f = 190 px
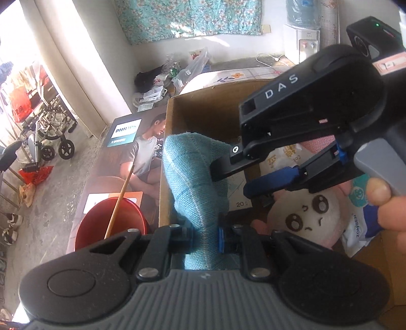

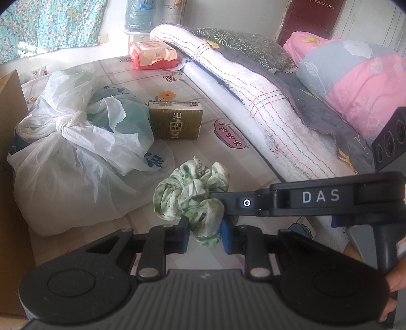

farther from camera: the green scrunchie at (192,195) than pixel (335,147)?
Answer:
Nope.
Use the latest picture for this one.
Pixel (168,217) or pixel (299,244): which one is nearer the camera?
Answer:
Pixel (299,244).
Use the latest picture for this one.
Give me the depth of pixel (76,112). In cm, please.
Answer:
Roughly 14.7cm.
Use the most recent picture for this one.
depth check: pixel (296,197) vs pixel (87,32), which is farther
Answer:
Pixel (87,32).
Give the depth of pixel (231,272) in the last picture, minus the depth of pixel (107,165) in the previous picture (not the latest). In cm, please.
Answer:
-42.0cm.
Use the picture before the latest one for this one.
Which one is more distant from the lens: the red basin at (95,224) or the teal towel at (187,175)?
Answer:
The red basin.
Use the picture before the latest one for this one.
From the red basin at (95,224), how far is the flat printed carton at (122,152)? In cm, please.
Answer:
Roughly 24.4cm.
